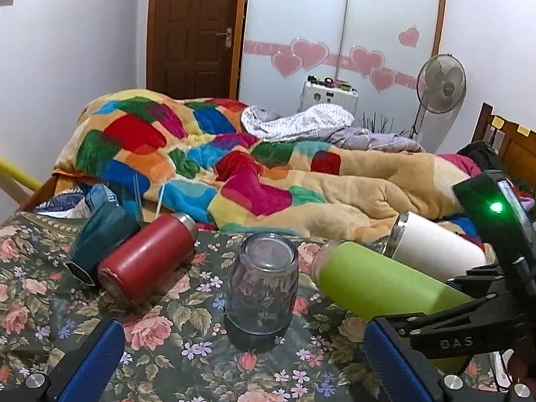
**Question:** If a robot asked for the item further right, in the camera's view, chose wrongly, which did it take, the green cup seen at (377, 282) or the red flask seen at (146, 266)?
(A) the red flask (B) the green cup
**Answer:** (A)

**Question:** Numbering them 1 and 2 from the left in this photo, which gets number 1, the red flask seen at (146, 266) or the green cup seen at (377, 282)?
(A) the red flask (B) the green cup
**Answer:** (A)

